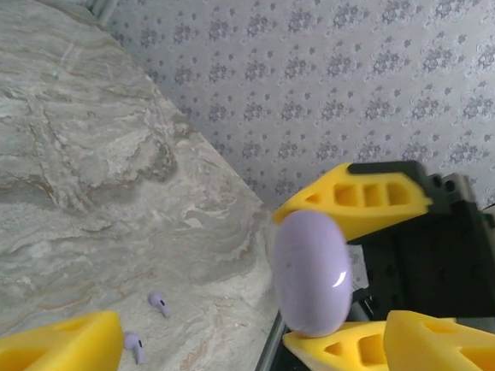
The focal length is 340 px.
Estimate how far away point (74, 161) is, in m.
0.449
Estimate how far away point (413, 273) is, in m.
0.159
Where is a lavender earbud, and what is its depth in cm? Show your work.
Location: (132, 342)
Edges: (126, 332), (141, 362)
Apparent size = sqrt((141 - 126)^2 + (362 - 332)^2) = 34 px
Real size: about 3.5 cm
Depth = focal length * real size / apparent size = 340 * 3.5 / 34 = 35.0 cm
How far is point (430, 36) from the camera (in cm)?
59.8
